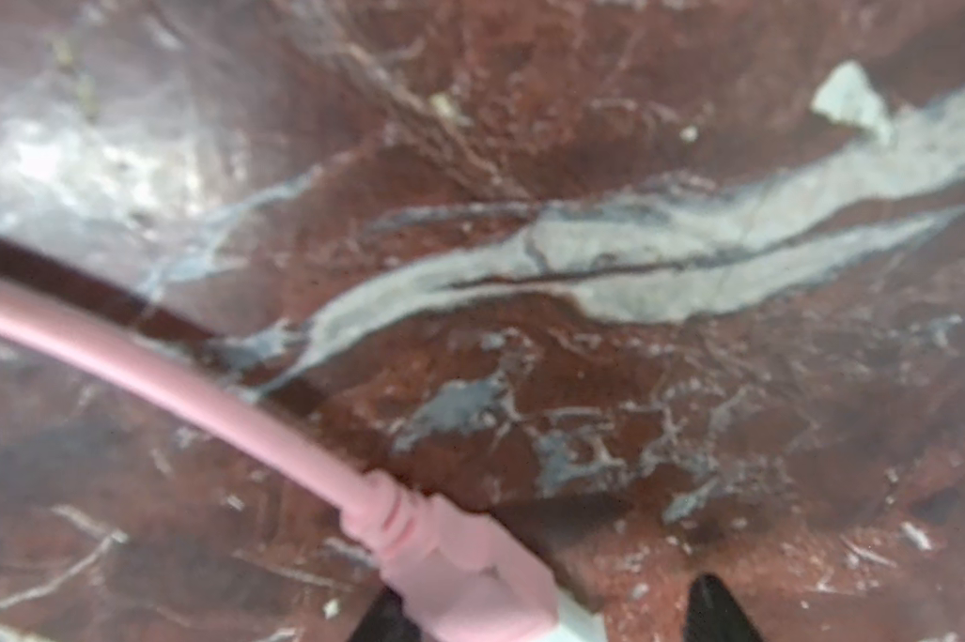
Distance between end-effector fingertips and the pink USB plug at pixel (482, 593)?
Something like 1.2 cm.
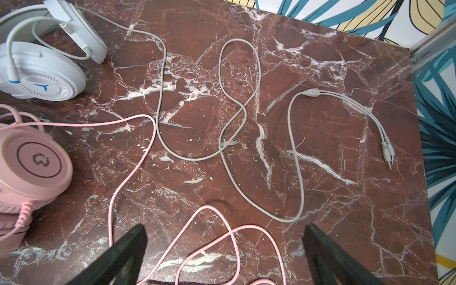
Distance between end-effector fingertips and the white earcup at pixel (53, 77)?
Something like 33.7 cm.
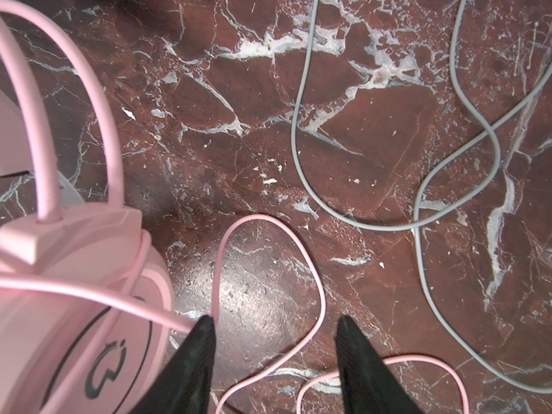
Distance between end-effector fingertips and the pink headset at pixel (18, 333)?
Something like 7.5 cm.
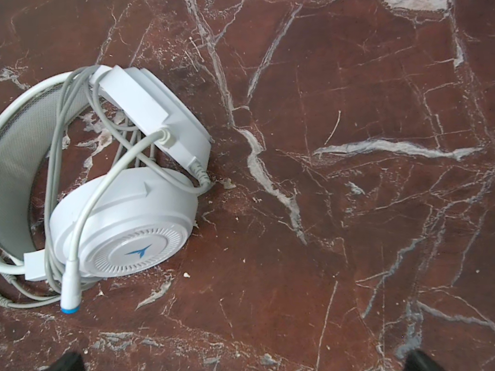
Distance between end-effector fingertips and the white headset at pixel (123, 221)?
Something like 12.2 cm.
